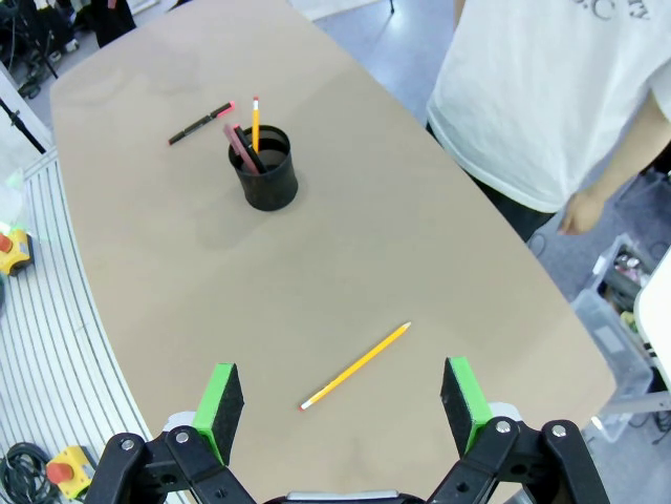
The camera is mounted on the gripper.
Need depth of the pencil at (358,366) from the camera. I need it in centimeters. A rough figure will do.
~47 cm
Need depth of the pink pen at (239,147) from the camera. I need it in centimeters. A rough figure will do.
~47 cm
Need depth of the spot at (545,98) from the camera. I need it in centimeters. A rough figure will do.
~47 cm
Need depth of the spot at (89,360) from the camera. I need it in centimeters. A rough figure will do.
~60 cm
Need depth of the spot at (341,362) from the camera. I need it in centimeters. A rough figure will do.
~48 cm
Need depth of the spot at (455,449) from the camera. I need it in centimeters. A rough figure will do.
~43 cm
